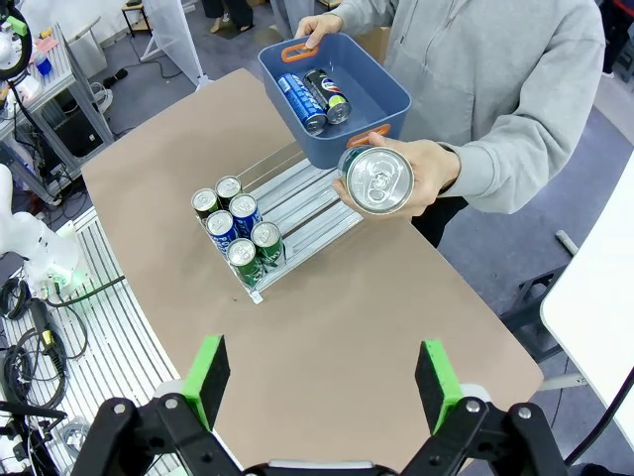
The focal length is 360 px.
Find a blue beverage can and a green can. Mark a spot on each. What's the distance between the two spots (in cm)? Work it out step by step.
Blue beverage can: pixel (243, 205), depth ≈ 64.8 cm
Green can: pixel (264, 233), depth ≈ 62.4 cm
Difference in the image plane ≈ 6.9 cm
Depth difference = 64.8 - 62.4 = 2.4 cm
Total distance = √(difference in the image plane² + depth difference²) = √(6.9² + 2.4²) = 7.3 cm
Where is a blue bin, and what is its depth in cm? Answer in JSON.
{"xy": [379, 101], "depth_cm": 64.7}
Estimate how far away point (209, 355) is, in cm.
12.3
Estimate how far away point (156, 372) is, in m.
0.787
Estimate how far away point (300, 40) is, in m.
0.632
